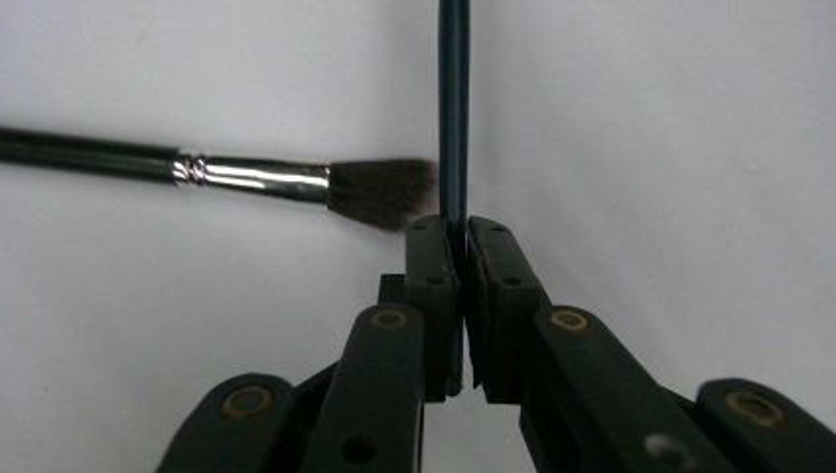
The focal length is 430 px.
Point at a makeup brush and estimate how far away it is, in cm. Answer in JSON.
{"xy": [375, 192], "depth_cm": 12.4}
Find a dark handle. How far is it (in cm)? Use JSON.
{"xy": [87, 154], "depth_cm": 12.8}
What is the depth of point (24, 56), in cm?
13.4
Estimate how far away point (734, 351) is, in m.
0.144
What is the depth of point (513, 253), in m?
0.087
